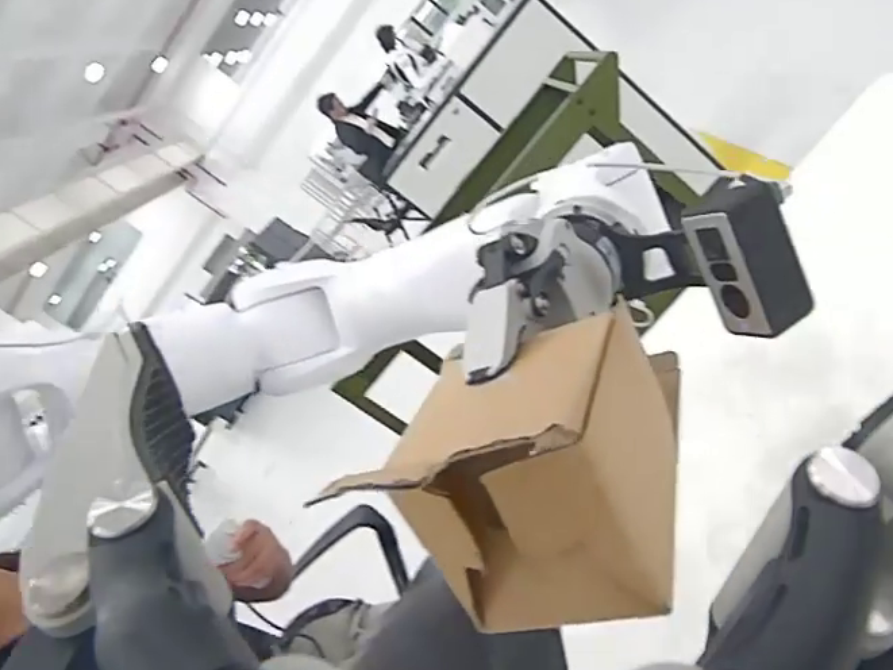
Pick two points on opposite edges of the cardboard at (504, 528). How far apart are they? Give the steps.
True size ~ 9.5 cm
Opposite edges: (489, 382), (515, 630)
Size in the image = sqrt((515 - 489)**2 + (630 - 382)**2) = 249 px
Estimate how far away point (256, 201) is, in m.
6.085
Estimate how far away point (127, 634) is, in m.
0.064
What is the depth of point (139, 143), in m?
6.212
